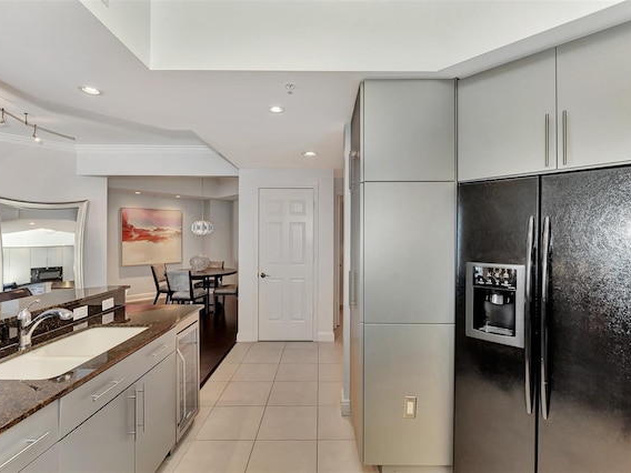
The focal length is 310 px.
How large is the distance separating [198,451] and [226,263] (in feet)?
21.9

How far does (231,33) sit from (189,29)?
0.24 meters

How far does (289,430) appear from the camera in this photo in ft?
7.87

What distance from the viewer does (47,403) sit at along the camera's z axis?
111 cm

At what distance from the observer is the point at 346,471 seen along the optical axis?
1.98 meters

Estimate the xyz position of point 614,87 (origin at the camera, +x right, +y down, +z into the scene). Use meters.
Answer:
(1.29, -0.64, 1.30)

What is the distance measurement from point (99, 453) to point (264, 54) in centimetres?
213

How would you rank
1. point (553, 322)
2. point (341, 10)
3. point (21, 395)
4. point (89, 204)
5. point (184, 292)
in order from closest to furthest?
1. point (21, 395)
2. point (553, 322)
3. point (341, 10)
4. point (89, 204)
5. point (184, 292)

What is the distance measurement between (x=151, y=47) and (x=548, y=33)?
2.04m

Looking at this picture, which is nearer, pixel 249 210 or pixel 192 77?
pixel 192 77

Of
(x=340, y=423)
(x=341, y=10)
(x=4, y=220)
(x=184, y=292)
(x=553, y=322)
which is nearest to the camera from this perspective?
(x=553, y=322)

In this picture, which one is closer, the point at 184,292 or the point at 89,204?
the point at 89,204

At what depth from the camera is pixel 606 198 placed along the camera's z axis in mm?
1309

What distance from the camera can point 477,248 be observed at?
5.63 ft

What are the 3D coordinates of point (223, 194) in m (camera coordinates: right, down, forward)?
(-2.21, -1.01, 7.54)

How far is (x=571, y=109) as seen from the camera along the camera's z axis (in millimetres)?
1411

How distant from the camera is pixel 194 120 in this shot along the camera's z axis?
2567mm

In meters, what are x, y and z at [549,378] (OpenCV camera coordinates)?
(1.11, 0.67, 1.45)

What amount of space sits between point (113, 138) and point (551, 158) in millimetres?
4442

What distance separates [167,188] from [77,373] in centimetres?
594

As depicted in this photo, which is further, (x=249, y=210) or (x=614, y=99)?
(x=249, y=210)

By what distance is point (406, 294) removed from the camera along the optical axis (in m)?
1.85

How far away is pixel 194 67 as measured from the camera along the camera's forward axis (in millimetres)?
1777
